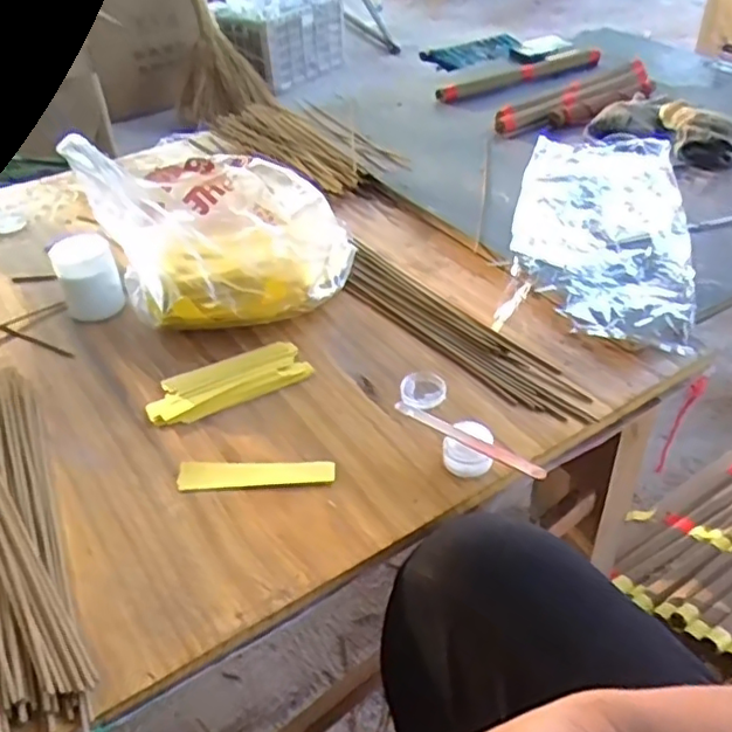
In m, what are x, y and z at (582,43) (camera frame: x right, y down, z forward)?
(0.377, -0.561, 1.191)

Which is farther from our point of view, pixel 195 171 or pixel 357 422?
pixel 195 171

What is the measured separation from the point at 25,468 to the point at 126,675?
19.7 centimetres

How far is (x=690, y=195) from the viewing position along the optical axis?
0.765 meters

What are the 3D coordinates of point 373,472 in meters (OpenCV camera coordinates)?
(0.006, 0.079, 0.508)

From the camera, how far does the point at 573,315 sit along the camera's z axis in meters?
0.609

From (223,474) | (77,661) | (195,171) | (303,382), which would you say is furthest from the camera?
(195,171)

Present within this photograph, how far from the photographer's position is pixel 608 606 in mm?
410

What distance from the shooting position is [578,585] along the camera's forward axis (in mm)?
418

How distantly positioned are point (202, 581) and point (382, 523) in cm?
12.5

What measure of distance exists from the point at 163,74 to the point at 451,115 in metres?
1.457

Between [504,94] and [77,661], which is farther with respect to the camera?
[504,94]

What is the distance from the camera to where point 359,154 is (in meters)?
0.902

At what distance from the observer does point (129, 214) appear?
0.663 meters

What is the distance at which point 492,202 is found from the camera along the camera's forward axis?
78.4cm

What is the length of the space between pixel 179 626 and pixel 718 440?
0.908 m

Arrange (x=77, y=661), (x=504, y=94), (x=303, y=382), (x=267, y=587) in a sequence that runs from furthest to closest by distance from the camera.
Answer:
(x=504, y=94) > (x=303, y=382) > (x=267, y=587) > (x=77, y=661)

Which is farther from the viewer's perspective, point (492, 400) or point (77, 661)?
point (492, 400)

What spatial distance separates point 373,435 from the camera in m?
0.539

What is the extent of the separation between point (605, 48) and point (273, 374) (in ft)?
3.035

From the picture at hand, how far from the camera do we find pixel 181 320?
2.060 ft

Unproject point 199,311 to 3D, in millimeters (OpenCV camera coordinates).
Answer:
(-151, -49, 619)

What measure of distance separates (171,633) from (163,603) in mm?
23
